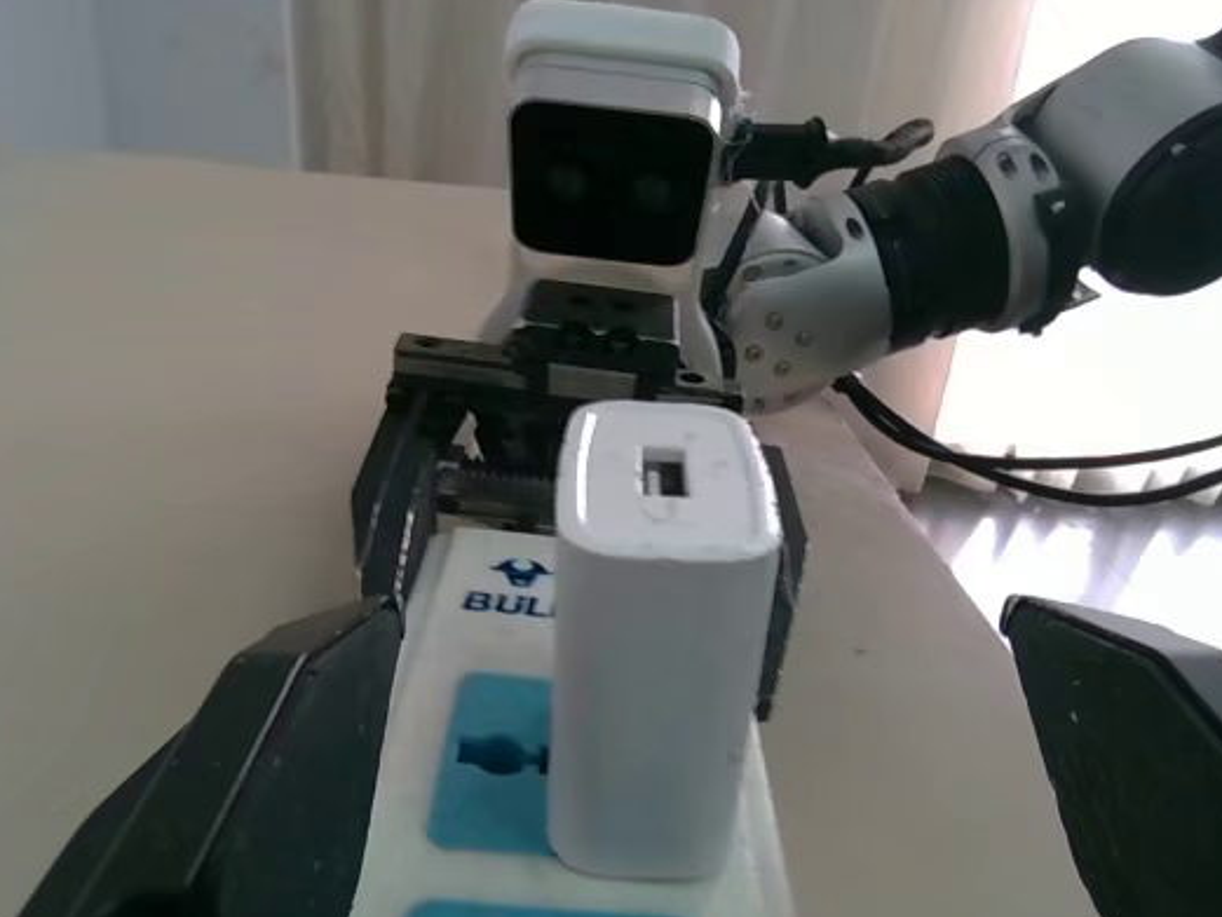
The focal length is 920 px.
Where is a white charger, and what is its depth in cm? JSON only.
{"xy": [669, 526], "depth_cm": 10.4}
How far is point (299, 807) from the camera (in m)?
0.072
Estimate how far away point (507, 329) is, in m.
0.225
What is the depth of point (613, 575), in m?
0.102
